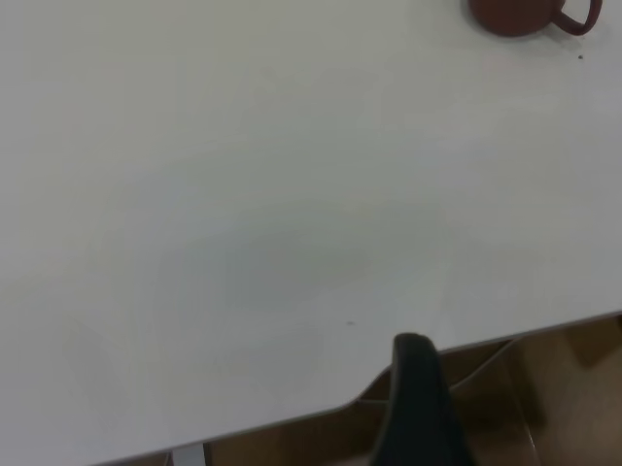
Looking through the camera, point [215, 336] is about 47.3 cm away.
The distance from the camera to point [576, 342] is 145.8 cm.
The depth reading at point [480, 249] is 49.5 cm.
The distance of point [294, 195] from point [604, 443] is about 117.6 cm.
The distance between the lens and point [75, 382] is 46.2 cm.
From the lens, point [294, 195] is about 52.2 cm away.
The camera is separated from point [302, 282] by 48.9 cm.
